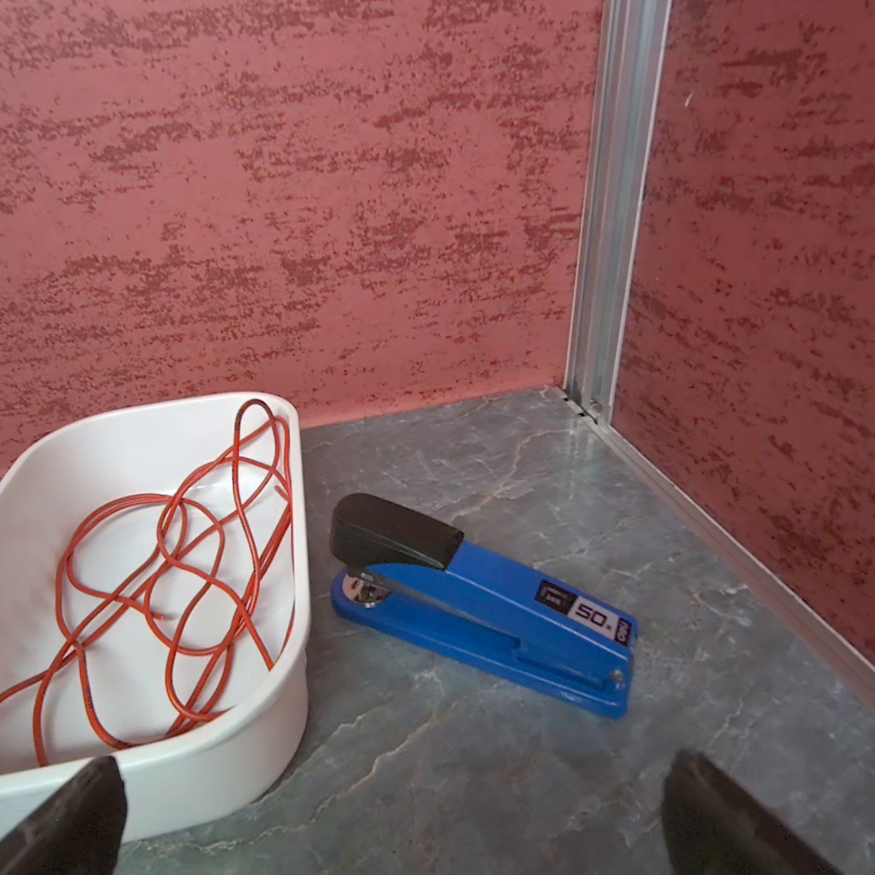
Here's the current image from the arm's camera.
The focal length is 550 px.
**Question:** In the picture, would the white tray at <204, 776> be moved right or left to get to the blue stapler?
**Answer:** right

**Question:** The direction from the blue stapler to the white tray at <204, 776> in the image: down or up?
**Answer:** down

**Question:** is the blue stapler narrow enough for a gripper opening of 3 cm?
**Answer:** no

